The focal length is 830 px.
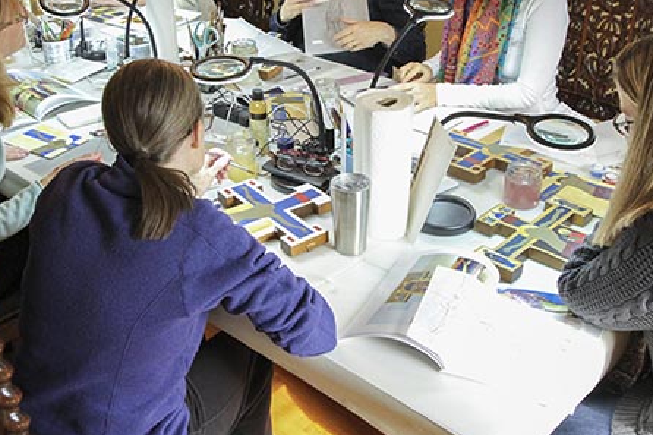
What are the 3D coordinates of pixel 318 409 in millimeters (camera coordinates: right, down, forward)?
(-22, 509, 2248)

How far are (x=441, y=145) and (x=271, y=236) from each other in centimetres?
39

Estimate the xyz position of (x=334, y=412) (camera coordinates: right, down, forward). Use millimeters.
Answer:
(21, 516, 2243)

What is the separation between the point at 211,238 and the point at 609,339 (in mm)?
687

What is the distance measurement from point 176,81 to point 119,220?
25 cm

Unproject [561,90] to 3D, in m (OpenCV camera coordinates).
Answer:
(0.77, -0.42, 2.68)

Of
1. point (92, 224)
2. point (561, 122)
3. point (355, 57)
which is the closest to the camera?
point (92, 224)

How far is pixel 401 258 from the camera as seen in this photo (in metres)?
1.59

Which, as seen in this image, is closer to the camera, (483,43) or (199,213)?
(199,213)

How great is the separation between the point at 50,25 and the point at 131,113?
1500 mm

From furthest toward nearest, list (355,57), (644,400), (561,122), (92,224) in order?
1. (355,57)
2. (561,122)
3. (644,400)
4. (92,224)

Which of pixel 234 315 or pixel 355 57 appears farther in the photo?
pixel 355 57

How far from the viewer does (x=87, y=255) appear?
1.25 metres

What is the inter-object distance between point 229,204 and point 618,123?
1.03m

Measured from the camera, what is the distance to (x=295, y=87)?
7.76 ft

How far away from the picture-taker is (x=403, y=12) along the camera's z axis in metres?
2.82

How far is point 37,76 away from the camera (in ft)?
8.08

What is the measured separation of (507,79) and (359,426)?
105 centimetres

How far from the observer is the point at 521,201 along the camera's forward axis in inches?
68.5

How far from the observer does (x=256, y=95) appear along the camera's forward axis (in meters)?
2.05

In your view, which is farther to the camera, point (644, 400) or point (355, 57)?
point (355, 57)

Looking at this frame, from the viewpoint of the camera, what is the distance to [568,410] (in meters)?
1.33

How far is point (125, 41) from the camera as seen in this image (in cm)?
248
